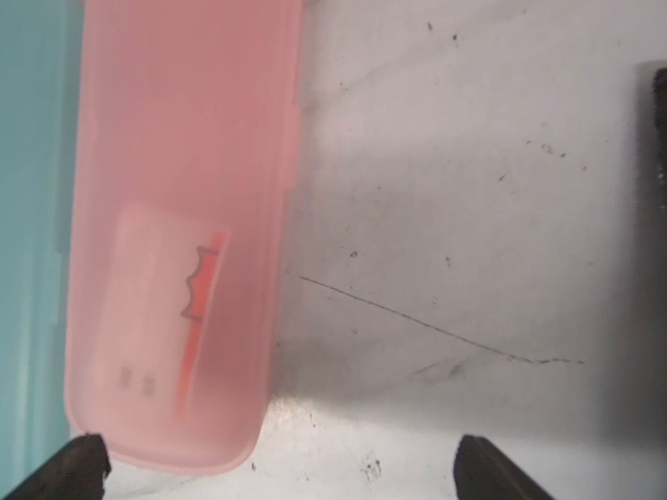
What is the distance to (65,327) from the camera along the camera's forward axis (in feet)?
0.43

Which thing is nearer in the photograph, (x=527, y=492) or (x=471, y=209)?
(x=527, y=492)

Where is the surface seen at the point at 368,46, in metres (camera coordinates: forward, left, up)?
(0.134, -0.011, 0.066)

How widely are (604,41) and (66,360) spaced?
8.09 inches

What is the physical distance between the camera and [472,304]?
0.14 meters

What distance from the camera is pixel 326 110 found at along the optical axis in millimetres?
136

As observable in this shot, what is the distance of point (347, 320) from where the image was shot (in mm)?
141

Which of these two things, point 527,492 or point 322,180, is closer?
point 527,492

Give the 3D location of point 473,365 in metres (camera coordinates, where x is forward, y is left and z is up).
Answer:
(0.142, -0.048, -0.038)

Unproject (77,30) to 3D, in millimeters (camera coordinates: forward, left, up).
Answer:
(126, 94, 75)

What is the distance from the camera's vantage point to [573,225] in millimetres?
139

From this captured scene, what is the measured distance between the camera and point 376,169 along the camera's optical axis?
137 mm

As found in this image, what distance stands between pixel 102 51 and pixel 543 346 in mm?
178

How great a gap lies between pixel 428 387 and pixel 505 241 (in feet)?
0.18

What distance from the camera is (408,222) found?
0.14m

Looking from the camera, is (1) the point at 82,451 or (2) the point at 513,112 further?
(2) the point at 513,112

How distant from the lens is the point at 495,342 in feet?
0.46

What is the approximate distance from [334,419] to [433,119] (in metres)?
0.11

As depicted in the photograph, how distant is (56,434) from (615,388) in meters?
0.20

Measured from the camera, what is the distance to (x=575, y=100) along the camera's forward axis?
13.6cm

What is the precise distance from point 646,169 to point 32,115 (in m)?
0.21
